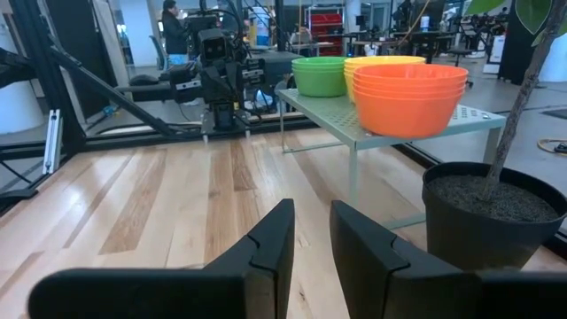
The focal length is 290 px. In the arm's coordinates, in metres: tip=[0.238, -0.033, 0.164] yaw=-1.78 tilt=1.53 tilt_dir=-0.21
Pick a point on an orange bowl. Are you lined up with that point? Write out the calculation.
Orange bowl: pixel (396, 118)
Spot straight below the gripper: below the picture
Error right in the picture ≈ 0.104 m
Error up in the picture ≈ 0.200 m
Picture right, in the arm's axes = (cos(yaw), sin(yaw)) = (cos(-1.78), sin(-1.78)) = (-0.208, -0.978)
Picture up, in the arm's axes = (-sin(yaw), cos(yaw)) = (0.978, -0.208)
Move = error right * picture right + error up * picture up = 0.104 * (-0.208, -0.978) + 0.200 * (0.978, -0.208) = (0.174, -0.143) m
Target = tip + move = (0.238, -0.033) + (0.174, -0.143) = (0.412, -0.176) m
Length of the move = sqrt(0.174^2 + (-0.143)^2) = 0.225 m
Lined up (within 0.02 m)? 0.225 >= 0.02, so no
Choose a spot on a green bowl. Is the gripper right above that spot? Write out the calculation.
Green bowl: pixel (320, 84)
Spot straight below the gripper: below the picture
Error right in the picture ≈ 0.049 m
Error up in the picture ≈ 0.416 m
Picture right, in the arm's axes = (cos(yaw), sin(yaw)) = (cos(-1.78), sin(-1.78)) = (-0.208, -0.978)
Picture up, in the arm's axes = (-sin(yaw), cos(yaw)) = (0.978, -0.208)
Move = error right * picture right + error up * picture up = 0.049 * (-0.208, -0.978) + 0.416 * (0.978, -0.208) = (0.397, -0.134) m
Target = tip + move = (0.238, -0.033) + (0.397, -0.134) = (0.635, -0.167) m
Length of the move = sqrt(0.397^2 + (-0.134)^2) = 0.419 m
Lined up (within 0.02 m)? 0.419 >= 0.02, so no
